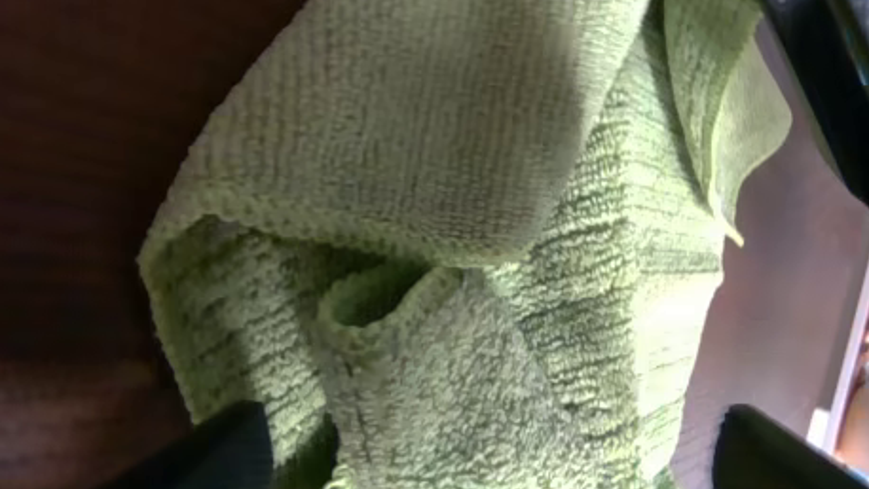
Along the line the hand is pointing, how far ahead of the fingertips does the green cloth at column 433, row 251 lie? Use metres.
Roughly 0.02 metres.
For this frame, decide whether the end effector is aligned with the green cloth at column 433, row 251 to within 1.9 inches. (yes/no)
yes
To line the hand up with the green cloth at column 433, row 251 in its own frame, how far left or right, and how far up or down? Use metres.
0.01 metres to the left and 0.02 metres up.
